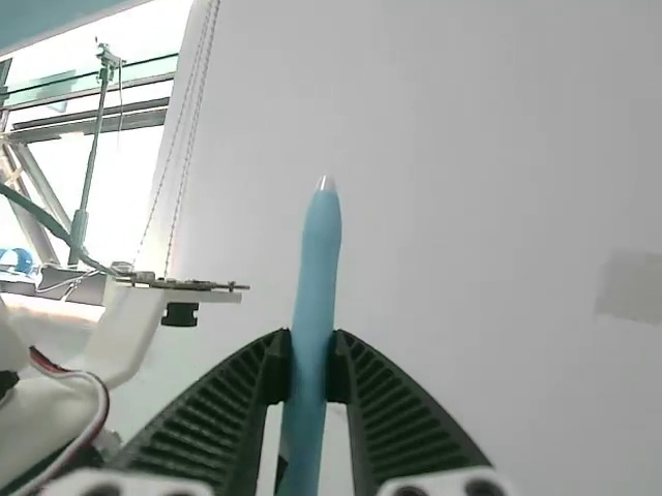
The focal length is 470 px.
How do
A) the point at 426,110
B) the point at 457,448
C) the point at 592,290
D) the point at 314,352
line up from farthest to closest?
1. the point at 426,110
2. the point at 592,290
3. the point at 314,352
4. the point at 457,448

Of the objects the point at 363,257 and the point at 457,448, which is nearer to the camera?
the point at 457,448

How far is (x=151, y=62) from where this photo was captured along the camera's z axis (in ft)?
3.757

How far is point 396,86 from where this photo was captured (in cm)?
52.7

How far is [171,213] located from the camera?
648mm

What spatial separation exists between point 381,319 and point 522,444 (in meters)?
0.171

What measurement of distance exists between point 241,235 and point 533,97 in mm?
370

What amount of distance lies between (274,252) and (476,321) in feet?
0.837

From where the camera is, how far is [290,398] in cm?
12.4

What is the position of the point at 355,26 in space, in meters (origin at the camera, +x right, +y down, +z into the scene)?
(0.018, -0.269, 0.566)

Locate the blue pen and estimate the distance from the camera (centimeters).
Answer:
[316, 269], 12.9 centimeters

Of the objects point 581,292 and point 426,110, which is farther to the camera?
point 426,110

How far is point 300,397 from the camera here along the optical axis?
0.404 ft

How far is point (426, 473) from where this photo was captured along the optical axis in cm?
7.9

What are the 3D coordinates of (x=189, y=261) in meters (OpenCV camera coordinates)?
(-0.205, 0.018, 0.634)

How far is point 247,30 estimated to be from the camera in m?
0.646

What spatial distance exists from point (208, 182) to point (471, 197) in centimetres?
35.5

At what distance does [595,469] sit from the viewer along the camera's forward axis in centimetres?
38.0
